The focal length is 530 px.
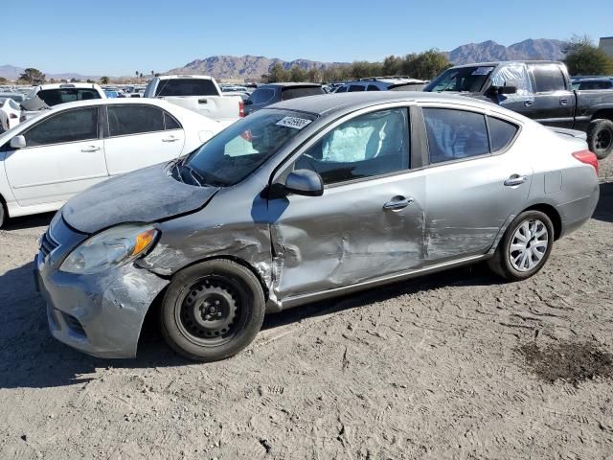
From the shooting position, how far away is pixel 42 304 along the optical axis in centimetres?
434

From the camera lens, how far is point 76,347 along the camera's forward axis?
3.22 meters

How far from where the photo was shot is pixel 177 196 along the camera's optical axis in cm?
353

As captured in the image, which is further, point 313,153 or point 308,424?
point 313,153

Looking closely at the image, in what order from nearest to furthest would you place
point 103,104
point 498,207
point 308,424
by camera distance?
point 308,424, point 498,207, point 103,104

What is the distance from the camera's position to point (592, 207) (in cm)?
492

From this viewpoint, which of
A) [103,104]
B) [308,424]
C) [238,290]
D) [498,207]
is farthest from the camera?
[103,104]

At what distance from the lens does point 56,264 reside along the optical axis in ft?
10.8

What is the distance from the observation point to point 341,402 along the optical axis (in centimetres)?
305

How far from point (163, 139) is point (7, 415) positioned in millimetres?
4956

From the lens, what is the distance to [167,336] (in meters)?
3.31

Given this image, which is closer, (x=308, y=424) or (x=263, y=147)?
(x=308, y=424)

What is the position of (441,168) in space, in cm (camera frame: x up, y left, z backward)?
(47, -102, -405)

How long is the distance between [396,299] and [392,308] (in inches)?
7.0

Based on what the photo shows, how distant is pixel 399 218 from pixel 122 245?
192cm

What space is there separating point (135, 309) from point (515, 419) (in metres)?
2.23

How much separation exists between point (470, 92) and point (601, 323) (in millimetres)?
6306

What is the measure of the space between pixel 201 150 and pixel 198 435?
2.43 m

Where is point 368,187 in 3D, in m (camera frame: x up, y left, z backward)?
(0.30, -0.43, -3.76)

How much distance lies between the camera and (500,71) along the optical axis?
9.48m

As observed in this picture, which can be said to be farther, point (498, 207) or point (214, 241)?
point (498, 207)

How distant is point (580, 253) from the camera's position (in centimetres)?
539

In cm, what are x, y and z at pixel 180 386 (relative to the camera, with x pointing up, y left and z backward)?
(-95, 76, -323)
